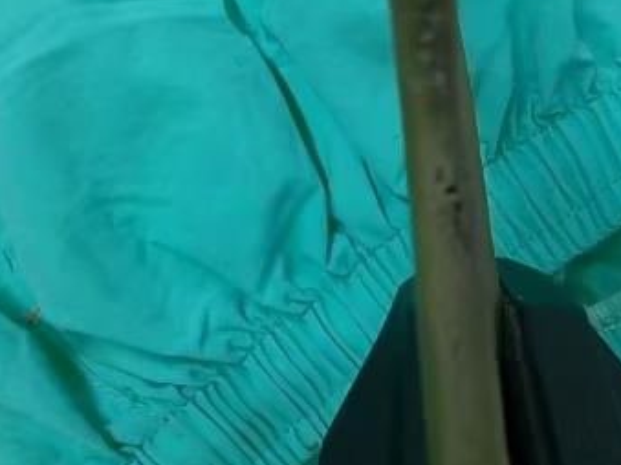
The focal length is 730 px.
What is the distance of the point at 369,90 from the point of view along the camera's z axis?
0.136 m

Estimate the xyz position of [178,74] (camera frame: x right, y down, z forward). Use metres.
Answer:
(-0.024, -0.029, 0.137)

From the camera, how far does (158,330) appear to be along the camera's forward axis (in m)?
0.133

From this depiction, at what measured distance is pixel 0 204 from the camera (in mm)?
132

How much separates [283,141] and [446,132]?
3.00 inches

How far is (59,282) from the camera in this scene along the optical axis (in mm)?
131

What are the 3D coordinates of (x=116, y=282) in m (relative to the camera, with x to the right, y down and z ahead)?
(-0.034, 0.009, 0.133)

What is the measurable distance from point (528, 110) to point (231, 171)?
57 mm

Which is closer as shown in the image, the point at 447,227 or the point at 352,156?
the point at 447,227

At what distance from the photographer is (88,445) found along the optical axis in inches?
5.04

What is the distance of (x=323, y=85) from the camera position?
0.138 metres

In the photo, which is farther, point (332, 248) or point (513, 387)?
point (332, 248)

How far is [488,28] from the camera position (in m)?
0.131

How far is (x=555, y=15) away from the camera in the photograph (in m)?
0.131

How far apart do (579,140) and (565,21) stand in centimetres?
2.3

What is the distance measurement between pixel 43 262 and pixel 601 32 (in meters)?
0.112

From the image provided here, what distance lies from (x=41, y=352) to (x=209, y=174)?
1.66 inches

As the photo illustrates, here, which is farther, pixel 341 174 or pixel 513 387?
pixel 341 174

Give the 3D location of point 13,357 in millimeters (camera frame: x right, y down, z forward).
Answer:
(-50, 21, 129)

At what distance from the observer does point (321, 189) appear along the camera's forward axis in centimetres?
13.8

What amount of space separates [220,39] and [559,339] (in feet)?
0.313
